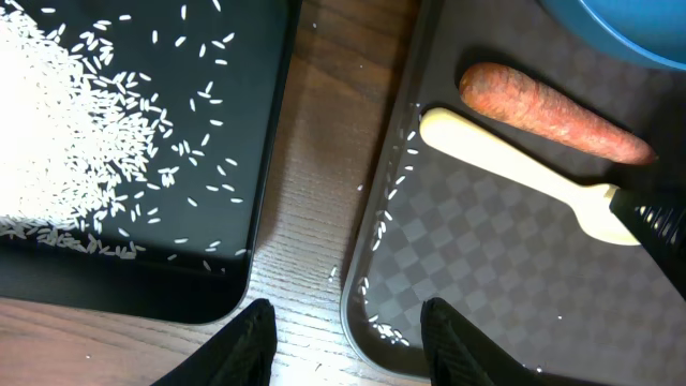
(1) Give the along-axis distance from the fingertip plane to the black tray at x=153, y=287.
Solution: About 75 mm.
(2) Should the hand be moved left or right to match up with the black tray at x=153, y=287?
Solution: Left.
